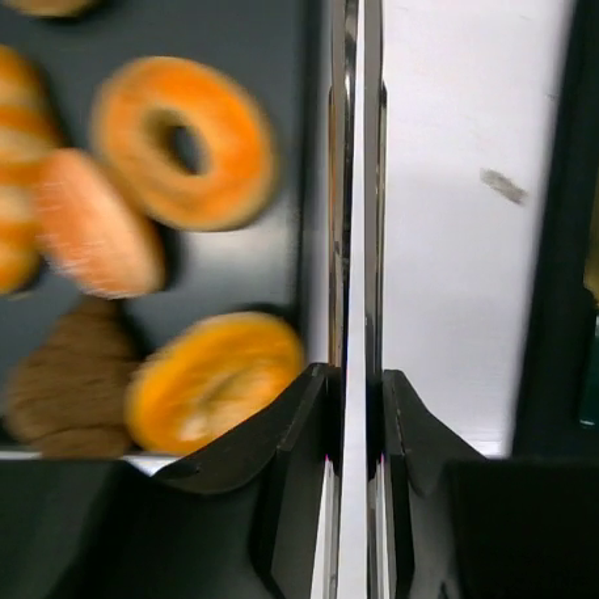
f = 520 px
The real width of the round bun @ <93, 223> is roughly 4.8 cm.
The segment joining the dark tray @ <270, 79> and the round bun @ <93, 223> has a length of 12.9 cm.
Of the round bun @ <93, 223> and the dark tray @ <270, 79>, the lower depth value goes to the round bun.
